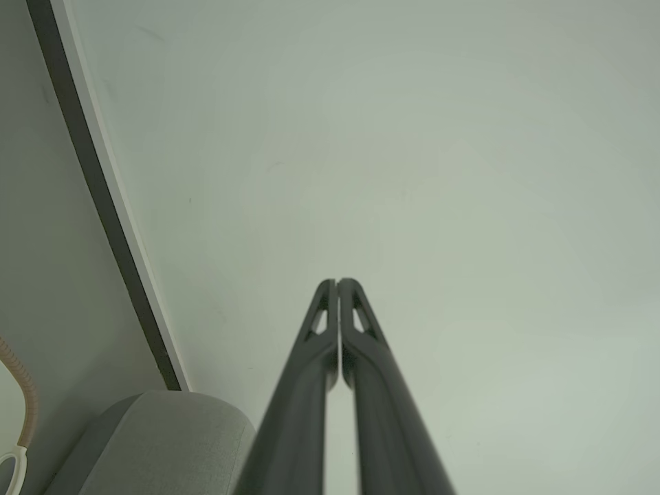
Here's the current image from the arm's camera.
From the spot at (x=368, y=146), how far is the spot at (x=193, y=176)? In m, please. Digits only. 0.306
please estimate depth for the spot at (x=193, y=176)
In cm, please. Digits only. 58.9
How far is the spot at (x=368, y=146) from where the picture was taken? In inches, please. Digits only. 21.9
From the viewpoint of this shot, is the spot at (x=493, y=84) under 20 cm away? No
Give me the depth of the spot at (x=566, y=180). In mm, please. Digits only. 562
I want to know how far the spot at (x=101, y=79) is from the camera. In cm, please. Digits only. 52.6
